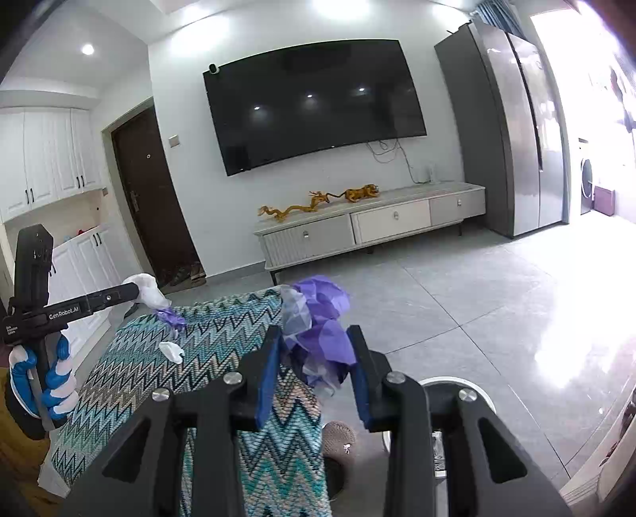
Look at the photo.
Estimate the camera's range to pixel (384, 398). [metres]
It's about 0.07 metres away.

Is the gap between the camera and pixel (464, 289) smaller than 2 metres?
Yes

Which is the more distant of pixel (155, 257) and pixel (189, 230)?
Pixel (155, 257) is more distant.

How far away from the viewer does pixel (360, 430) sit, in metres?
Close to 0.64 metres.

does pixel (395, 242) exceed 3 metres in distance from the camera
No

